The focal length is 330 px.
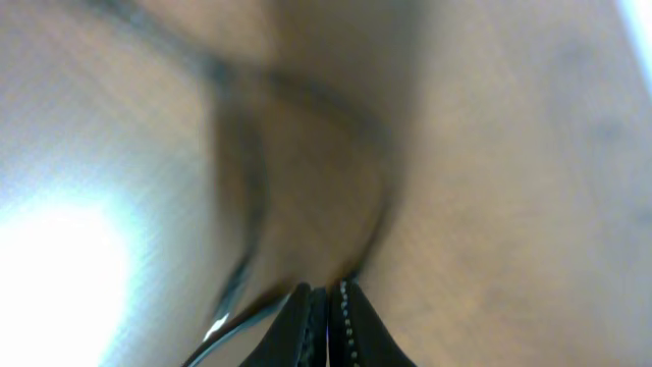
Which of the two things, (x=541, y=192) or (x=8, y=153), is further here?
(x=541, y=192)

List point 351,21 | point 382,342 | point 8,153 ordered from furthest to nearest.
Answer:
point 351,21 > point 8,153 > point 382,342

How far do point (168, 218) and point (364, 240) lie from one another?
11.1 centimetres

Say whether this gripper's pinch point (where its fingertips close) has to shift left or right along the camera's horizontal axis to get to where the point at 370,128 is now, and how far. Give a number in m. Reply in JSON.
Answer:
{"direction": "right", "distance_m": 0.026}

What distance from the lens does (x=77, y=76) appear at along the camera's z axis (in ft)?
0.452

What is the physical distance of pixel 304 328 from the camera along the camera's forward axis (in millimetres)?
72

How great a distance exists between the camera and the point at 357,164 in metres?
0.197

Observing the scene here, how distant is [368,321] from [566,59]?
0.982 ft

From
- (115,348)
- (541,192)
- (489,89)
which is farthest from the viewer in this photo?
(541,192)

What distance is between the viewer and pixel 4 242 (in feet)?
0.442

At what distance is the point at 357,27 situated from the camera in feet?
0.613

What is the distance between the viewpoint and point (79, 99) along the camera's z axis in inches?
5.47

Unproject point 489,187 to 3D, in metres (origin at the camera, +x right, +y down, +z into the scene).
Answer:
(0.120, 0.002, 0.246)

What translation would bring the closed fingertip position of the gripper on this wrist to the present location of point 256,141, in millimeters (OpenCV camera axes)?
(-36, -56, 76)

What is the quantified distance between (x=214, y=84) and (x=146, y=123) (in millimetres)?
36

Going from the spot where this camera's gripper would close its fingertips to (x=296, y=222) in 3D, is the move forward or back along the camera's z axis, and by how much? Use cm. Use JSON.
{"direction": "forward", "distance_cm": 9.1}

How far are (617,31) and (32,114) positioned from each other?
0.420 m

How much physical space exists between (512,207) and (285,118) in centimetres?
19.6

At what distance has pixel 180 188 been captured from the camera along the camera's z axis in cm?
15.9

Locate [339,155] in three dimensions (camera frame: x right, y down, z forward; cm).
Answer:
(0.7, -1.6, 19.2)

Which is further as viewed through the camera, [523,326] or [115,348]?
[523,326]

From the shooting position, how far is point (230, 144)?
0.546 feet

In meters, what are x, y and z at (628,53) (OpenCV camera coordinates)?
(0.273, -0.119, 0.299)

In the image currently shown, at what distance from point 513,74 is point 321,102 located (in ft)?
0.516

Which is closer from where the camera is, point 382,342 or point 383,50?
point 382,342

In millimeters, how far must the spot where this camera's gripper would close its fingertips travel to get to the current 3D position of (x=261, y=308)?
102

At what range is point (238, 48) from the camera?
16.2 cm
